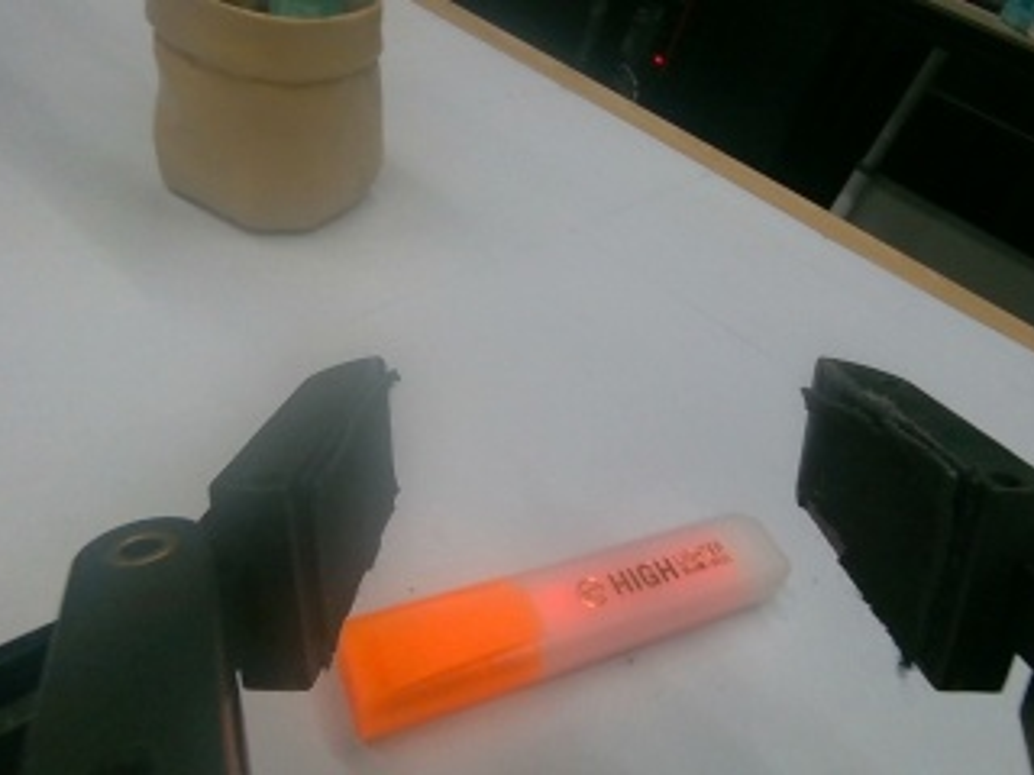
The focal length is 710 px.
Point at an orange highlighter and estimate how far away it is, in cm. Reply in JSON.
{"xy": [453, 647], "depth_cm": 14.6}
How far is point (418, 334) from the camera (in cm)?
24.2
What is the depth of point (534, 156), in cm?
37.7
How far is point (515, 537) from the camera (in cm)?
19.0
